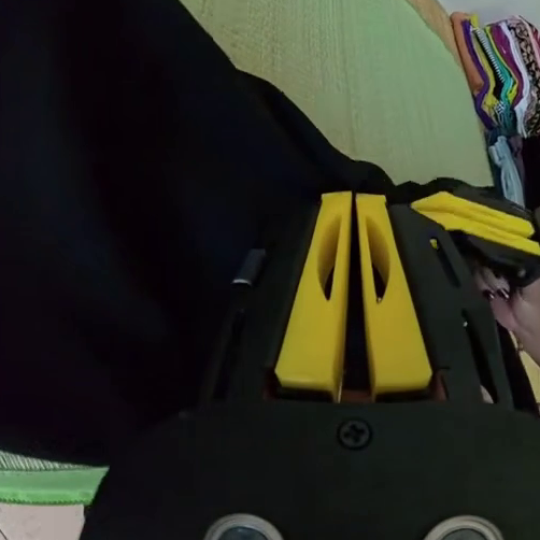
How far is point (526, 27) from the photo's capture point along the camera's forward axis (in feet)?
1.848

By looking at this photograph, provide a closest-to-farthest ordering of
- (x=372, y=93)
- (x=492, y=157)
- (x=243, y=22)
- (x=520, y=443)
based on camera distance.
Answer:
(x=520, y=443) < (x=243, y=22) < (x=372, y=93) < (x=492, y=157)

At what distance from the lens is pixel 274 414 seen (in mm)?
59

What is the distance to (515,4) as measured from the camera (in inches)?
23.67

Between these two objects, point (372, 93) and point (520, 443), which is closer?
point (520, 443)

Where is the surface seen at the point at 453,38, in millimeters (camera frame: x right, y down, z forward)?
(637, -849, 744)

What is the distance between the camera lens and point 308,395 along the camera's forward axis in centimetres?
6.9

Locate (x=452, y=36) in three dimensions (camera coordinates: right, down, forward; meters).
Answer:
(0.628, -0.851, 0.736)

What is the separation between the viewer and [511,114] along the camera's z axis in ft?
2.366

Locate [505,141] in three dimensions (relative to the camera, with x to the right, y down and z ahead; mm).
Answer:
(761, -405, 720)

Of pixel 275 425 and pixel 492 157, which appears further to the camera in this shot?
pixel 492 157

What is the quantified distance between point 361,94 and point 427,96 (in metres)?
0.276

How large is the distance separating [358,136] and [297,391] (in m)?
0.345

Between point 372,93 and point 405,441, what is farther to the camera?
point 372,93

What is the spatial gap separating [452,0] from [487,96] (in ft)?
1.447

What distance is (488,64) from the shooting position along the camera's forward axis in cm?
69.3

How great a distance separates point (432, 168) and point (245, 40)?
1.319 ft

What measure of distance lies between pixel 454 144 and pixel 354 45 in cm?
38.6

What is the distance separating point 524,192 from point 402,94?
67.2 cm

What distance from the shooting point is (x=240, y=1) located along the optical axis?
23.4 cm

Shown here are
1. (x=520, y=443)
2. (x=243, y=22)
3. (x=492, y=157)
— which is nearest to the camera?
(x=520, y=443)

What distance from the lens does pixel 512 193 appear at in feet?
2.439

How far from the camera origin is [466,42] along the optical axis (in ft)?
2.374
